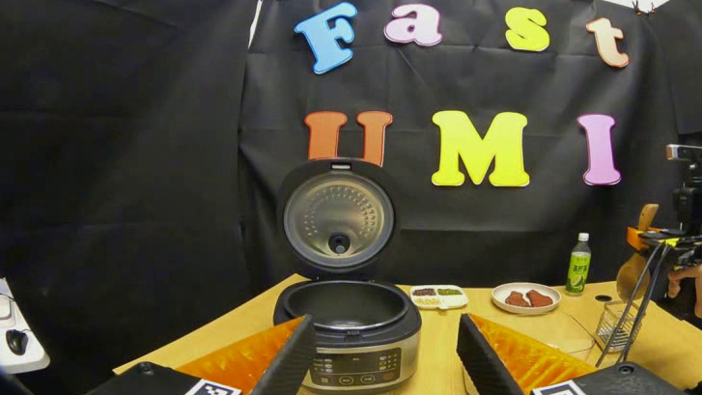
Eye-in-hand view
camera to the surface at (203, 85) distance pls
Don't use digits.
eighty-eight centimetres
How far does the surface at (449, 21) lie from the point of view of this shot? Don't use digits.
ninety-one centimetres
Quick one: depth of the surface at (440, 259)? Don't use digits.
ninety-five centimetres
